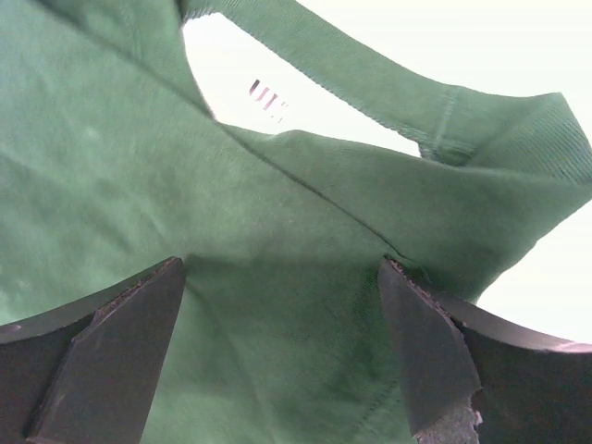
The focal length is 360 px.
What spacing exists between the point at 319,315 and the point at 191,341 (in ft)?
0.197

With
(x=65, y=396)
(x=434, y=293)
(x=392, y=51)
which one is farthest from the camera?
(x=392, y=51)

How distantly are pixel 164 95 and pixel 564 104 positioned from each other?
141mm

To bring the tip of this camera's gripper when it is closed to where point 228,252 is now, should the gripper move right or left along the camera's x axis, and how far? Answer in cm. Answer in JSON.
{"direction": "left", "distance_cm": 2.1}

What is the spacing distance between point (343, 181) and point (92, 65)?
0.119 m

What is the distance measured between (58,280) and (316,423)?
0.449ft

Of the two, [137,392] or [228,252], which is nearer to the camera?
[137,392]

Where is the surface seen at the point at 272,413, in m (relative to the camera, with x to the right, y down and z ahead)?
(-0.010, 0.079, 0.153)

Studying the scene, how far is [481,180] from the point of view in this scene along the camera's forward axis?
0.114 meters

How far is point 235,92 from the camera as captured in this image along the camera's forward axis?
143 millimetres

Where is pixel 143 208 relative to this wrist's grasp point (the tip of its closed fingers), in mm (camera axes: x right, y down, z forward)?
(-59, -25, 4)

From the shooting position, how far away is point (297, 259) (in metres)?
0.139

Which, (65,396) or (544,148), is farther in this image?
(544,148)

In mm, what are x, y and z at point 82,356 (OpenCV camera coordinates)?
(-48, 29, 81)

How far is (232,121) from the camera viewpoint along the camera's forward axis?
14.5 centimetres

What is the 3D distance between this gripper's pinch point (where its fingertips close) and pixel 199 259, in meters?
0.034

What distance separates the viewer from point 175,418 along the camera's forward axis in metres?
0.164

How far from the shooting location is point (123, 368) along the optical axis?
0.099m

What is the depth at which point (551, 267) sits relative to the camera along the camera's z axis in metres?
0.136

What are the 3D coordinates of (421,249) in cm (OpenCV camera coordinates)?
(4.3, 0.8, 12.5)

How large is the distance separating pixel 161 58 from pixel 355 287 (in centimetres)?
12.1

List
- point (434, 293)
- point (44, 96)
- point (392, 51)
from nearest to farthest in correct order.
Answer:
point (434, 293), point (392, 51), point (44, 96)

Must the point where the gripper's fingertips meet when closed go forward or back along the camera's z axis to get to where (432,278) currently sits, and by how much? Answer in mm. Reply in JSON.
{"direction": "back", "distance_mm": 22}

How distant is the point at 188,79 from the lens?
0.481 feet

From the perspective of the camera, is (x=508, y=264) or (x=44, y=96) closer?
(x=508, y=264)

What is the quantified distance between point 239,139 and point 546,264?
12.7 cm

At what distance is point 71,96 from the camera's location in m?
0.156
